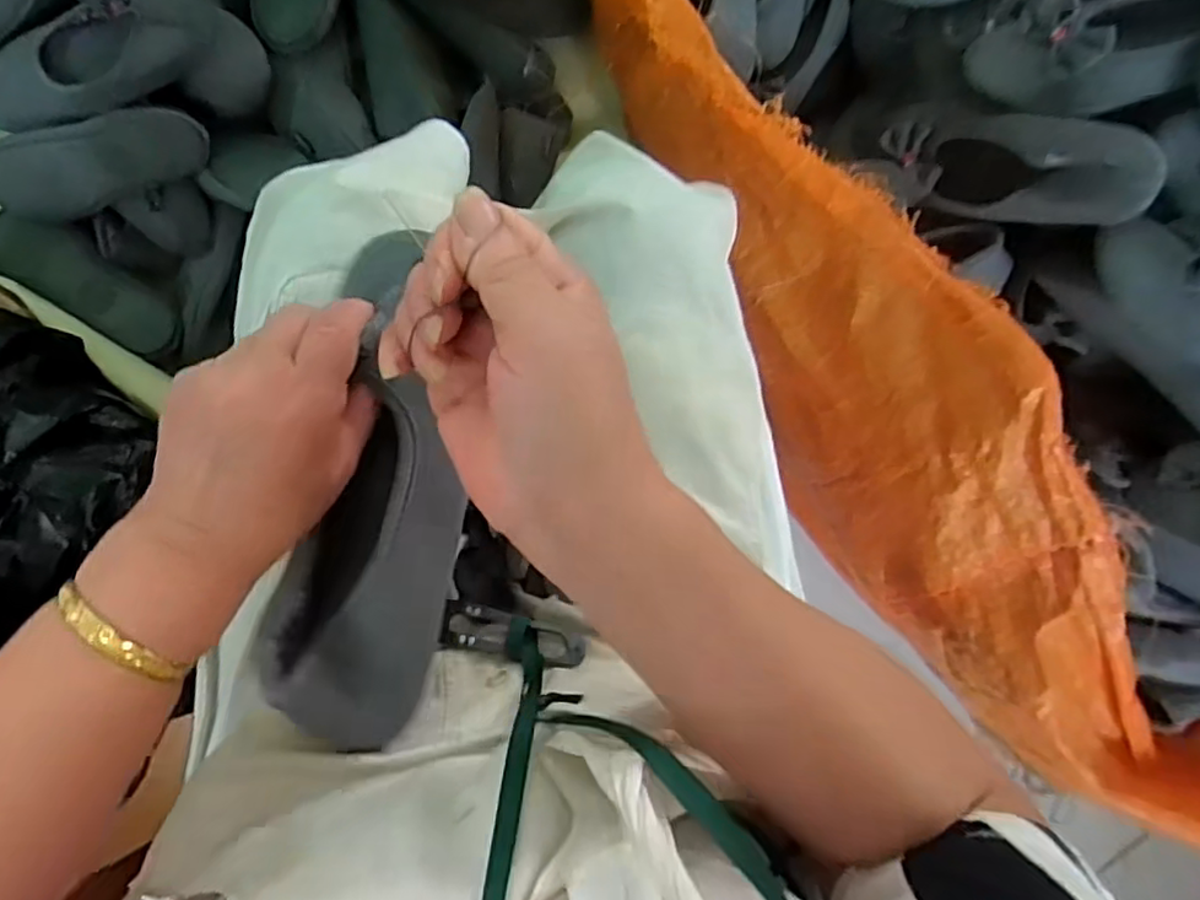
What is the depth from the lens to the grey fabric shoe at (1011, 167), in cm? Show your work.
Opposite edges: (857, 161), (1162, 189)
True size parallel to the image plane ≈ 25.2 cm
Apparent size = √((1162 - 857)² + (189 - 161)²) = 306 px
Focal length ≈ 730 px
Depth = focal length × true size / apparent size = 730 × 25.2 / 306 = 60.1 cm
